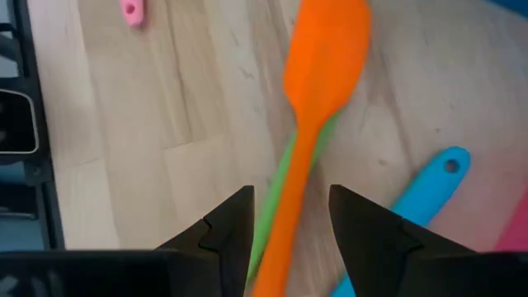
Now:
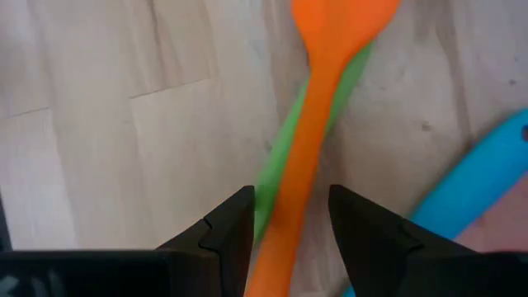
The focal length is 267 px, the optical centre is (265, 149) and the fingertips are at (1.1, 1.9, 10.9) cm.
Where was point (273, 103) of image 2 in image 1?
[271, 150]
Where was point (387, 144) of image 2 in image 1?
[355, 176]
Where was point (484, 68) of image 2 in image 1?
[418, 120]
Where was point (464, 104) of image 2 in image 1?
[407, 146]
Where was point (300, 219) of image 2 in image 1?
[294, 232]
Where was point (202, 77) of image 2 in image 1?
[219, 133]
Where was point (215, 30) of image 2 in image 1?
[228, 99]
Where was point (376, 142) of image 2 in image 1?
[347, 175]
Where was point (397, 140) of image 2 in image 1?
[362, 173]
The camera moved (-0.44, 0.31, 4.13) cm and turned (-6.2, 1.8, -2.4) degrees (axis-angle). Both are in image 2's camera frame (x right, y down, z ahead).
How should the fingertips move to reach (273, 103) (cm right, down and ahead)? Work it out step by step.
In image 1: (271, 150)
Lens distortion: small
Corrected for the turn = (271, 150) rotated by (6.2, -1.8, 2.4) degrees = (263, 121)
Shift in y = 121 - 103 = 18 px
Pixels from centre = 121 - 149 = -28 px
Depth = (focal length * move down - pixels from centre * move ahead) / shift = (267 * 0.31 - (-28) * 4.13) / 18 = (82.77 - (-115.64)) / 18 = 198.41 / 18 = 11.0 cm
Right of the camera = (x - centre x) * depth / focal length = (273 - 265) * 11.0 / 267 = 0.3 cm
Down from the camera = (y - centre y) * depth / focal length = (103 - 149) * 11.0 / 267 = -1.9 cm
Offset = (right, down, depth) - fingertips = (0.3, -1.9, 11.0) - (1.1, 1.9, 10.9) = (-0.8, -3.8, 0.1) cm
Would the fingertips close on that exact spot? no
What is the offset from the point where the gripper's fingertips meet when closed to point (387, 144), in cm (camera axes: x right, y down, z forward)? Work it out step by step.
In image 1: (355, 176)
Lens distortion: small
Corrected for the turn = (355, 176) rotated by (6.2, -1.8, 2.4) degrees = (345, 150)
Shift in x = 345 - 387 = -42 px
Pixels from centre = 345 - 265 = 80 px
Depth = (focal length * move right - pixels from centre * move ahead) / shift = (267 * (-0.44) - 80 * 4.13) / (-42) = (-117.48 - 330.4) / (-42) = -447.88 / (-42) = 10.7 cm
Right of the camera = (x - centre x) * depth / focal length = (387 - 265) * 10.7 / 267 = 4.9 cm
Down from the camera = (y - centre y) * depth / focal length = (144 - 149) * 10.7 / 267 = -0.2 cm
Offset = (right, down, depth) - fingertips = (4.9, -0.2, 10.7) - (1.1, 1.9, 10.9) = (3.8, -2.1, -0.2) cm
Would the fingertips close on that exact spot? no
